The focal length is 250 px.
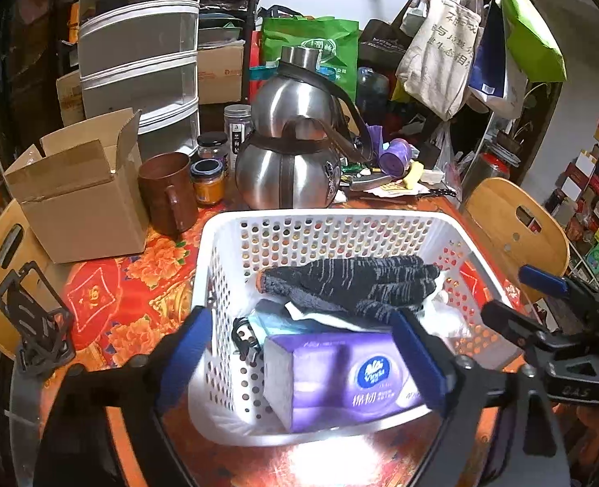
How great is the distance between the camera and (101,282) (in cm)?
29.1

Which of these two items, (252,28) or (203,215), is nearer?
(203,215)

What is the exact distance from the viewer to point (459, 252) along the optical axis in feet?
0.883

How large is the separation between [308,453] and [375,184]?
47.5cm

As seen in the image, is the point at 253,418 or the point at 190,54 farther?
the point at 190,54

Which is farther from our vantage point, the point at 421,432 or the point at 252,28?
the point at 252,28

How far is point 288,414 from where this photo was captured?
13.0 cm

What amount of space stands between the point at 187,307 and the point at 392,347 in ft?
0.822

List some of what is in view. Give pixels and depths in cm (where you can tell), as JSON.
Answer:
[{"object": "brown mug", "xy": [170, 195], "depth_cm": 31.1}, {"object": "big steel kettle", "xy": [292, 162], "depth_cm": 31.7}, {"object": "white perforated basket", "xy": [321, 227], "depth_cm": 27.4}, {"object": "open cardboard box", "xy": [80, 195]}, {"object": "purple tissue pack", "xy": [341, 378], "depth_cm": 14.2}, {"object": "dark grey striped glove", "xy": [349, 284]}]

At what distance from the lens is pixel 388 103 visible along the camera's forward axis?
0.920 m

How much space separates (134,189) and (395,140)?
56.1cm

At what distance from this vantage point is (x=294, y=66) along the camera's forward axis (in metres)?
0.257

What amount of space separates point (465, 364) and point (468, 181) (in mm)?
2289

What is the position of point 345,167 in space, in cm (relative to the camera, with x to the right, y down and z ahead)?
(9.6, -15.8, 50.0)

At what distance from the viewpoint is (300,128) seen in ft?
0.952

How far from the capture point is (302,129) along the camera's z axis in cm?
29.1

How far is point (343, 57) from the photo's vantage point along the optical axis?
0.746m

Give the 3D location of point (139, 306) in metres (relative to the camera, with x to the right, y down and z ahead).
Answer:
(-0.215, 0.085, 0.281)
